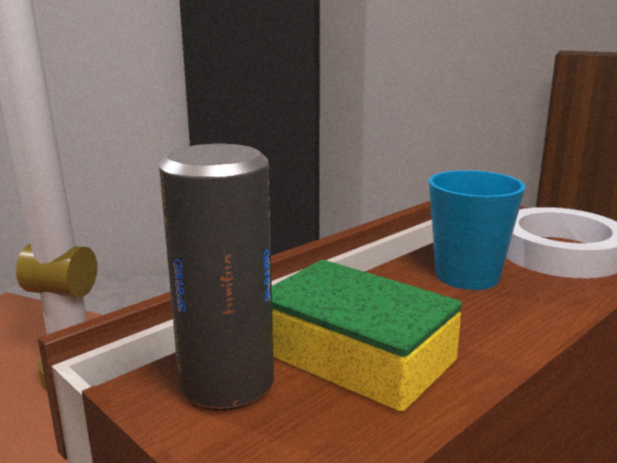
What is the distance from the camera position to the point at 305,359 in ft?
1.20

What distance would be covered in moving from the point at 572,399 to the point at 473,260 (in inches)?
4.56

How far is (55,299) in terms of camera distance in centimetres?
87.2

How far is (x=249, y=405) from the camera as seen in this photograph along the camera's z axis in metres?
0.34

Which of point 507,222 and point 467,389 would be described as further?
point 507,222

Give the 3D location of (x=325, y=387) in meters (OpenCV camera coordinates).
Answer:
(0.010, 0.088, 0.356)

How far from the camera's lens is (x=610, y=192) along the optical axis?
2.43 meters

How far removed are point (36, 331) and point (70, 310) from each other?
0.24m

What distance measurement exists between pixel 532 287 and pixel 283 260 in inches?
8.28

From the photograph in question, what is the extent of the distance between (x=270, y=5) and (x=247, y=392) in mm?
2493

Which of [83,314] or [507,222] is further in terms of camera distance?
[83,314]

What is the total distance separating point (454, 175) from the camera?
1.628ft

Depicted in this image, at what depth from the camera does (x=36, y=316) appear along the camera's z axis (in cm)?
112.6

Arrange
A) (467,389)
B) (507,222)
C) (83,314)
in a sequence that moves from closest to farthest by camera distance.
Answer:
1. (467,389)
2. (507,222)
3. (83,314)

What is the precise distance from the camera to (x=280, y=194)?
2.88 m

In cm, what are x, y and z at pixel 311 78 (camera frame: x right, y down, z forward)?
(1.4, -63.9, 263.6)

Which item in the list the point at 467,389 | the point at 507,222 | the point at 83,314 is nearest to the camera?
the point at 467,389

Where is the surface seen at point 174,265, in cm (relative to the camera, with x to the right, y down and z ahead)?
(-6.6, 1.7, 31.3)

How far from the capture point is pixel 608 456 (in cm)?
52.9

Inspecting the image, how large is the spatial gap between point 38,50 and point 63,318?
356 millimetres

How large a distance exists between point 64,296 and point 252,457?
64.9 cm

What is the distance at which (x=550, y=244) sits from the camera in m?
0.49
